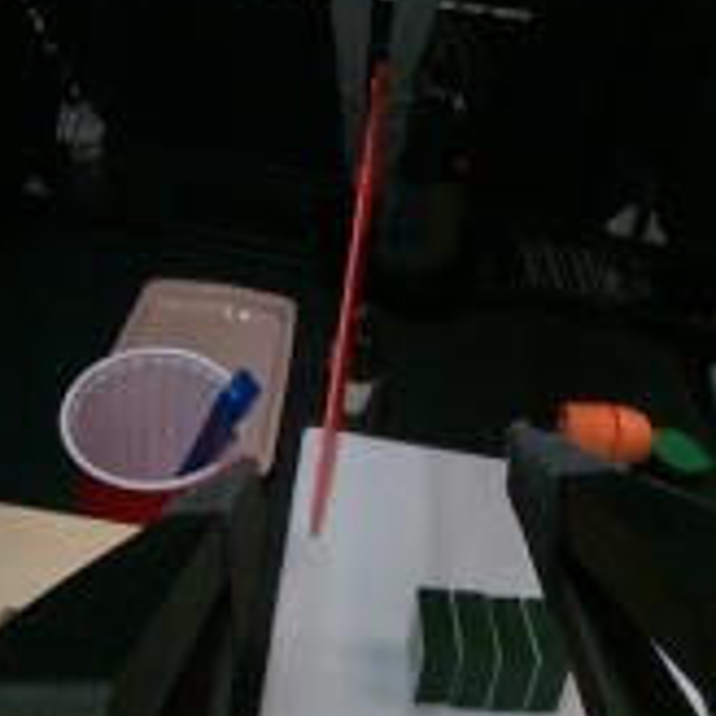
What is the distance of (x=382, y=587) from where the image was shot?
18.57 inches

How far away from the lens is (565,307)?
2.587 ft

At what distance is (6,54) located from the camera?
0.774 meters

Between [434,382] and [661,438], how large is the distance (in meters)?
0.218

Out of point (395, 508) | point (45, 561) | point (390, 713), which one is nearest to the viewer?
point (45, 561)

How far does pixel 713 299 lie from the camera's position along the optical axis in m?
0.881

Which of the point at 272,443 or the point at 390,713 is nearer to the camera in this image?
the point at 390,713

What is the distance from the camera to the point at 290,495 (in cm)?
52.4

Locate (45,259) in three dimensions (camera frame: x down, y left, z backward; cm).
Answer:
(-7.9, 33.5, -72.7)

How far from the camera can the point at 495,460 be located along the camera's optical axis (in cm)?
58.9

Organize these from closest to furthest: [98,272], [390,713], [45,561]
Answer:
1. [45,561]
2. [390,713]
3. [98,272]

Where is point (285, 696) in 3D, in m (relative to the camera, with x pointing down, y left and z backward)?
(0.153, 0.043, -0.403)

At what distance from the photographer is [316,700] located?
1.323 feet

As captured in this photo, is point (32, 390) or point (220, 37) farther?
point (220, 37)

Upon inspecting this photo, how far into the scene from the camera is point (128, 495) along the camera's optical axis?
335mm

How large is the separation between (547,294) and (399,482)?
0.333m

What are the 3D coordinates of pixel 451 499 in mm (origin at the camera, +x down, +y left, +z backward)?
(86, -76, -542)

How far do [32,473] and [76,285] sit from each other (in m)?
0.223

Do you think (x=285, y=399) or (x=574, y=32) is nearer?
(x=285, y=399)

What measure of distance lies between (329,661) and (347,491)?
5.06 inches

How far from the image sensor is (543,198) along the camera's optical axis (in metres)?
0.942

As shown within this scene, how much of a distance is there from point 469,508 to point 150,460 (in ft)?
0.820

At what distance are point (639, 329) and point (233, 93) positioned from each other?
0.562m
